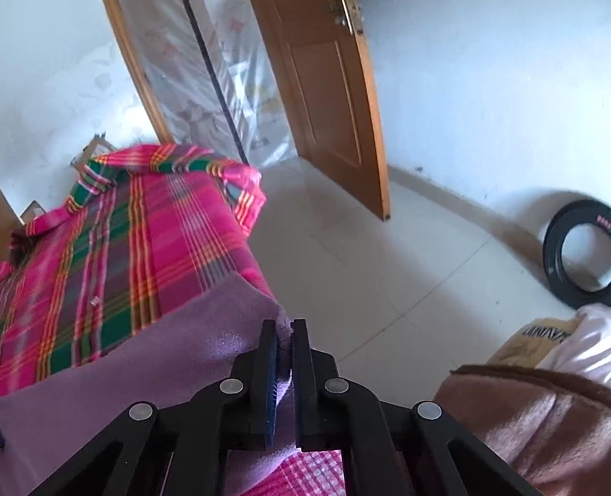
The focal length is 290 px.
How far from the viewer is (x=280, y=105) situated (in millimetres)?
1839

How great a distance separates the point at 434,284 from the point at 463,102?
27.71 inches

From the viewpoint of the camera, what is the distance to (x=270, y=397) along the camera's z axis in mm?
77

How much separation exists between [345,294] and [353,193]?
2.057ft

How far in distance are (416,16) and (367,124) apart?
51.1 cm

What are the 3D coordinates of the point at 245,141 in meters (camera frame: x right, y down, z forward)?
(-0.395, -0.711, 1.847)

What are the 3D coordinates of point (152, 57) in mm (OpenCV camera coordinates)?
(-854, -1105, 1265)

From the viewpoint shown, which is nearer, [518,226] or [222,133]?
[518,226]

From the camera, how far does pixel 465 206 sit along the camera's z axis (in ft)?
3.810

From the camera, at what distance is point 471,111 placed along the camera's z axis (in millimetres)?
902

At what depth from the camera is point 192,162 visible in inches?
17.27

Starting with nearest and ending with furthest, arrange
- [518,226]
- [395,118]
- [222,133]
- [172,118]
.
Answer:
[518,226] → [395,118] → [172,118] → [222,133]

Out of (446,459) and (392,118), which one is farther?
(392,118)

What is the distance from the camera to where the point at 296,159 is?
6.540ft

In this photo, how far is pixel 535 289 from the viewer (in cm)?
83.7

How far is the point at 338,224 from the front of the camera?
1.364 meters

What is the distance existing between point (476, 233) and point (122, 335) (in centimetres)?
126.8

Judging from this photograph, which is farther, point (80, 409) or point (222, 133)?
point (222, 133)

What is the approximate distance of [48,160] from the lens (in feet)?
3.362

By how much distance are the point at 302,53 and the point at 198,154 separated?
3.569 ft

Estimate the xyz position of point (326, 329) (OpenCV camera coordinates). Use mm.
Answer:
(73, 275, 968)

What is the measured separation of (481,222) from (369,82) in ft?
2.423

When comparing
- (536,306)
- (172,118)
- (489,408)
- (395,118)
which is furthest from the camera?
(172,118)
